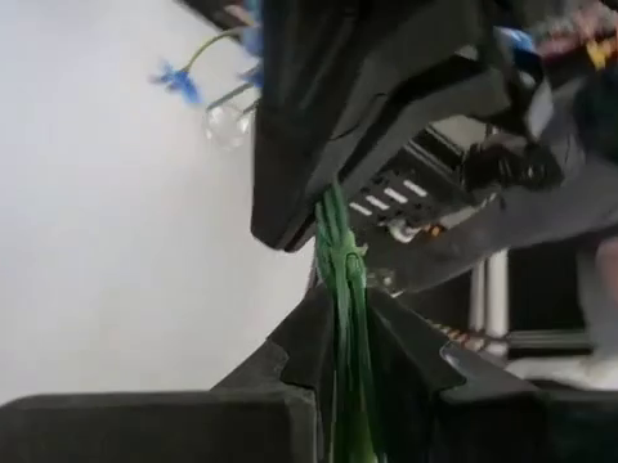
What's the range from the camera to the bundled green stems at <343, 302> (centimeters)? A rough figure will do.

The range from the camera to the bundled green stems at <343, 302> is 10 cm.

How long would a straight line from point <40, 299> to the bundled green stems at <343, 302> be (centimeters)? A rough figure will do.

Measured point to point, point <40, 299> and the bundled green stems at <343, 302> are 29 cm apart.

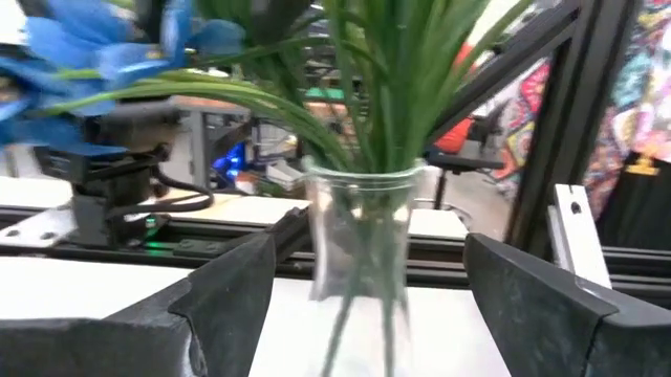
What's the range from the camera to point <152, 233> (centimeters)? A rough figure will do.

The range from the camera to point <152, 233> is 31 cm.

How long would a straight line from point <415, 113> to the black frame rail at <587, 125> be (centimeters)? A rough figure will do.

Measured point to point, point <415, 113> and the black frame rail at <587, 125> are 19 cm apart.

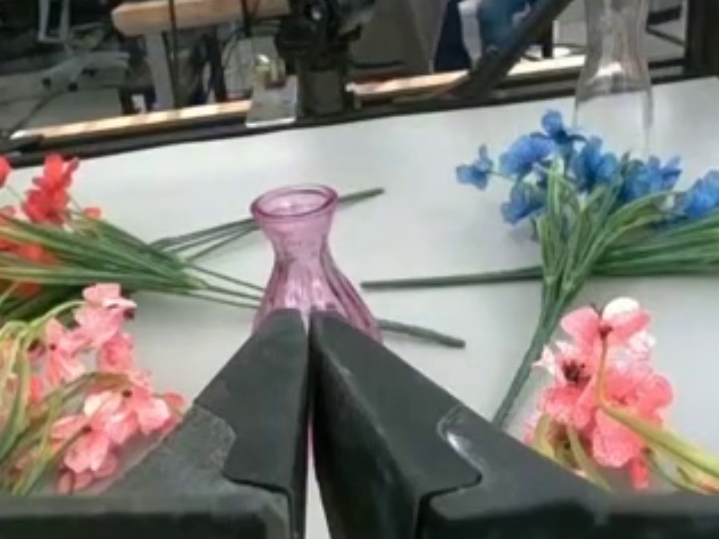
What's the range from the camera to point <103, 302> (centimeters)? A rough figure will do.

The range from the camera to point <103, 302> is 33 cm.

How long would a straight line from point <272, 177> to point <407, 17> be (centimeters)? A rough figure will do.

Measured point to point, point <272, 177> and point <407, 17> are 62 cm apart.

